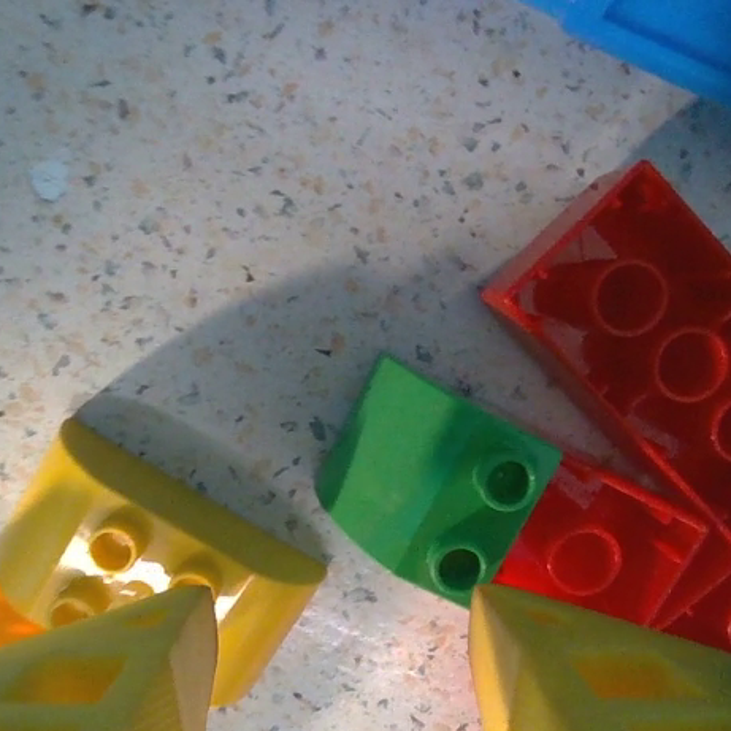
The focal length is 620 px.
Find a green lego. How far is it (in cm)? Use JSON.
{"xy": [432, 482], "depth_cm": 10.0}
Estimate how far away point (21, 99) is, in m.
0.118
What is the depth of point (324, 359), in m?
0.127
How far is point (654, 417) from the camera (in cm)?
10.7
